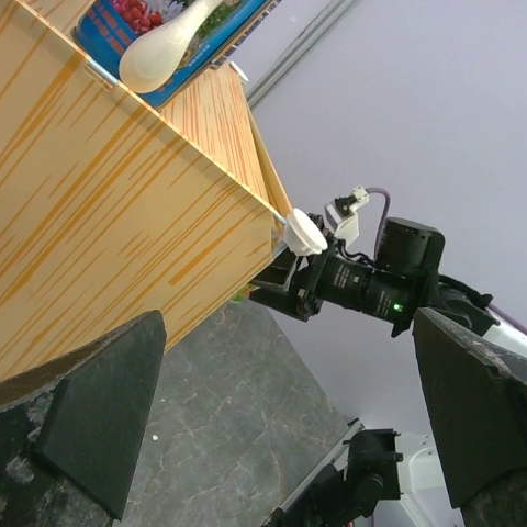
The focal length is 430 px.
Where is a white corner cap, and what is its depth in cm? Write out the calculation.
Location: (302, 236)
Edges: (286, 220), (319, 253)
Apparent size = √((319 − 286)² + (253 − 220)²) = 47 px
Real size ≈ 3.2 cm
Distance from the camera = focal length × real size ÷ apparent size = 430 × 3.2 ÷ 47 = 29.3 cm
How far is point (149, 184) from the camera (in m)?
0.250
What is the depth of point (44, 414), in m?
0.081
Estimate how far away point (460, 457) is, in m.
0.104
